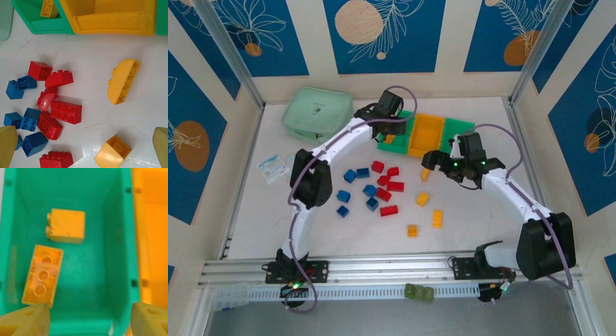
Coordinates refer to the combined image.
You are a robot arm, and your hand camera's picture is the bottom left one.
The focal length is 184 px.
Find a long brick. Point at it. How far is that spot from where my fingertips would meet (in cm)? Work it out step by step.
Where the fingertips would meet: at (90, 312), depth ≈ 9.4 cm
Long brick: at (43, 274), depth ≈ 20.1 cm
Forward = object depth − fingertip depth = 20.1 − 9.4 = 10.7 cm
Right of the fingertips ≈ -5.0 cm
Down from the fingertips ≈ -0.1 cm
Total distance = √(forward² + right² + down²) = √(10.7² + (-5.0)² + (-0.1)²) = 11.8 cm
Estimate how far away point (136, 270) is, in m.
0.160
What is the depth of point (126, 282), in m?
0.161
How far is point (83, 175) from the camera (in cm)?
19.2
